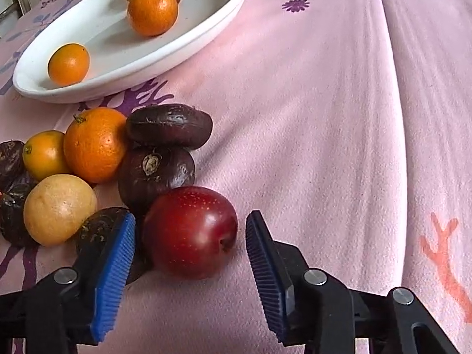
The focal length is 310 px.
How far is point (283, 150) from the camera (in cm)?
15.6
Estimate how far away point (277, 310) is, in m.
0.07
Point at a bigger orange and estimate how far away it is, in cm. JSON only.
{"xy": [152, 12], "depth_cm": 24.4}
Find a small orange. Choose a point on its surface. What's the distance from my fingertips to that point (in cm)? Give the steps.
Where the fingertips would meet: pixel (194, 226), depth ≈ 12.9 cm
Small orange: pixel (94, 144), depth ≈ 16.2 cm
Forward = object depth - fingertip depth = 16.2 - 12.9 = 3.3 cm
Right of the fingertips ≈ -5.4 cm
Down from the fingertips ≈ -3.5 cm
Total distance = √(forward² + right² + down²) = √(3.3² + (-5.4)² + (-3.5)²) = 7.2 cm
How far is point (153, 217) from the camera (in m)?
0.12
